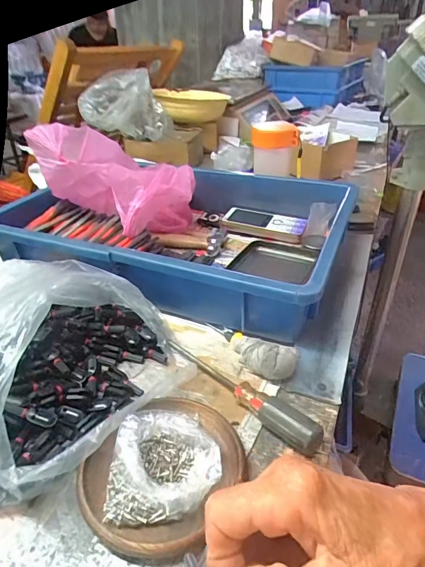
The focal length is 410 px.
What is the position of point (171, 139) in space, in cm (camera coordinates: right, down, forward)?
(-8.5, -29.5, 83.4)

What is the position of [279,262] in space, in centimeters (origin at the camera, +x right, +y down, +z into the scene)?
(8.9, -2.8, 54.1)

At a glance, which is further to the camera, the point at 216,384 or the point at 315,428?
the point at 216,384

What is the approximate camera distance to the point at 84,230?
0.53 meters

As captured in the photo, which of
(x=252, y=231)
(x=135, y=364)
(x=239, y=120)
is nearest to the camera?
(x=135, y=364)

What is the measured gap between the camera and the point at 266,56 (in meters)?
1.45

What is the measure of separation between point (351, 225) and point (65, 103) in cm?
77.2

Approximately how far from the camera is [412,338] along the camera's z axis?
1.46 metres

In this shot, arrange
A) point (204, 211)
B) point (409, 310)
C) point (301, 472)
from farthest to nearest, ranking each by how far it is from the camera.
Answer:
point (409, 310) > point (204, 211) > point (301, 472)

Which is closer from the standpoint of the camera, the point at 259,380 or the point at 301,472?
the point at 301,472

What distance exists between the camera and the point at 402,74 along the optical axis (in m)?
0.59

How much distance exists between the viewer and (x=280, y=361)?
35.8 centimetres

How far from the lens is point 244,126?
1040 millimetres

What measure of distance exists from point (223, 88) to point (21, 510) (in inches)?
53.63

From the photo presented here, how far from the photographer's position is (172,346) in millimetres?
407

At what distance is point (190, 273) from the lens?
0.39 metres

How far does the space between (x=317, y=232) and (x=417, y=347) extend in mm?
1103

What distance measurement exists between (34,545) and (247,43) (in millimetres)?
1615

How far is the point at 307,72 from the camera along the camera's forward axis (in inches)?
56.65

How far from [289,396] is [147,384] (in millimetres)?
128

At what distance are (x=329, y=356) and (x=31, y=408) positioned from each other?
10.33 inches

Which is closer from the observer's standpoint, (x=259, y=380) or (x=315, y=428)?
(x=315, y=428)

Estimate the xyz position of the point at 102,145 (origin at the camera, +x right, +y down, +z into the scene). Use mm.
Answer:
(-149, -187, 550)
